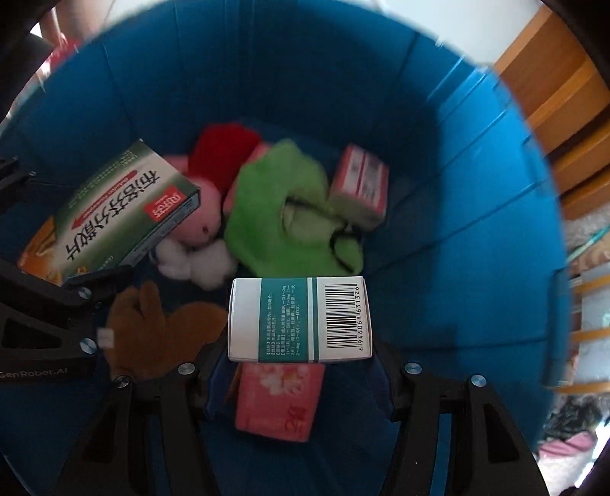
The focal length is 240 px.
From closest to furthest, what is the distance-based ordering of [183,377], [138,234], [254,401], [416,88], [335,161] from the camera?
[183,377], [138,234], [254,401], [416,88], [335,161]

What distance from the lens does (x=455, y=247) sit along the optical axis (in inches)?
6.99

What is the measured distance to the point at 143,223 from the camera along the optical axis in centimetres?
12.2

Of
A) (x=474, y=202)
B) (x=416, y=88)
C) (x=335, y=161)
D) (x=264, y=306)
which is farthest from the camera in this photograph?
(x=335, y=161)

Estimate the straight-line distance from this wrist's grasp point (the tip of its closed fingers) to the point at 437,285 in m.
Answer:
0.135

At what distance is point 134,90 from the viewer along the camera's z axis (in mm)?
146

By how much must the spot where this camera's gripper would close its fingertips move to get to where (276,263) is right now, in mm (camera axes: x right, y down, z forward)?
(-29, -33, 149)

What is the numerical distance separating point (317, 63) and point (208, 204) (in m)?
0.266

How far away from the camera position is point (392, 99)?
0.913 ft

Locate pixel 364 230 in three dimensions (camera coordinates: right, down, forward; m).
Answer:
(0.101, -0.047, 0.359)

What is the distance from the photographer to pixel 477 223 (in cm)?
15.7

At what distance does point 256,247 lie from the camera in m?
0.269

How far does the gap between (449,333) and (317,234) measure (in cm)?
19.7

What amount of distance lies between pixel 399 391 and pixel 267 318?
5.8 cm

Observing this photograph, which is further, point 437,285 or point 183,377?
point 437,285

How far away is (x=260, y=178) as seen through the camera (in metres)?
0.265

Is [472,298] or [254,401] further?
[254,401]

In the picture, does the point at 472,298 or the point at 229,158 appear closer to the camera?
the point at 472,298

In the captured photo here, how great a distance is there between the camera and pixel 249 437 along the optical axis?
0.783 feet

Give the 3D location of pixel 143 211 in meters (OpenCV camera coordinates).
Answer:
(-0.102, -0.032, 0.127)

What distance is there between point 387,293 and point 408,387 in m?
0.205

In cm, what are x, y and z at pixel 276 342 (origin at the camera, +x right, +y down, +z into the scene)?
(-0.9, 3.2, 8.8)

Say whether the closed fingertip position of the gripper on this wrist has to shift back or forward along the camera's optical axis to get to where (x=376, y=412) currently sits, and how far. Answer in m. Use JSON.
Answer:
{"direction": "forward", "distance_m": 0.049}

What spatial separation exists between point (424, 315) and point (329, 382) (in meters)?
0.146

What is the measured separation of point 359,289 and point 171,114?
0.298 meters

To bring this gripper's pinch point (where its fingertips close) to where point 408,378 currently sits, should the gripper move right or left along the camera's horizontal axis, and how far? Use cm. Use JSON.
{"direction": "right", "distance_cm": 3.6}

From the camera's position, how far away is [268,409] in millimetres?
219
